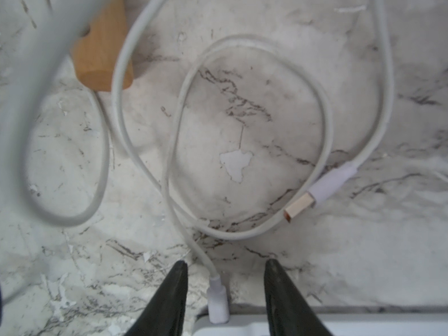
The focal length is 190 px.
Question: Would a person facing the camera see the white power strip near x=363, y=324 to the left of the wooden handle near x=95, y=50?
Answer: yes

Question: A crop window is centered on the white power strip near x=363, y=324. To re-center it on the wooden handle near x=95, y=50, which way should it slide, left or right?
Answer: left

